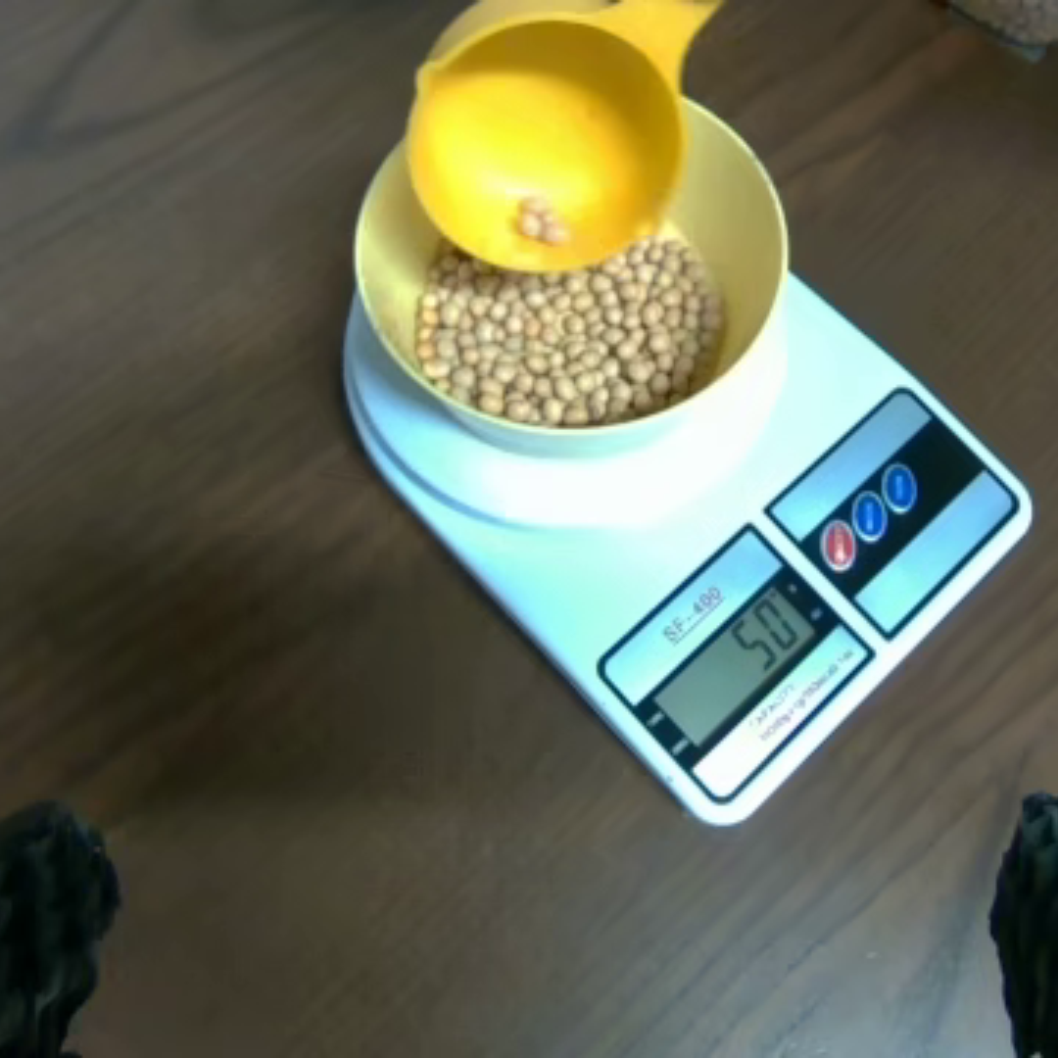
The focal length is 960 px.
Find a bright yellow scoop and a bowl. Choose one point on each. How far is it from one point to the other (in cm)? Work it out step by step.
Bright yellow scoop: pixel (548, 83), depth ~ 22.6 cm
Bowl: pixel (724, 207), depth ~ 28.8 cm
Offset across the image ~ 5.3 cm
Depth offset = 28.8 - 22.6 = 6.2 cm
Straight-line distance = sqrt(offset across the image**2 + depth offset**2) = sqrt(5.3**2 + 6.2**2) = 8.2 cm
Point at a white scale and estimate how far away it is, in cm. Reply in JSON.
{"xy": [724, 568], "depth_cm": 29.2}
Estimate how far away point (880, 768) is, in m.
0.290
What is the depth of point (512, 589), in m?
0.289
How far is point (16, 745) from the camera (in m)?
0.293
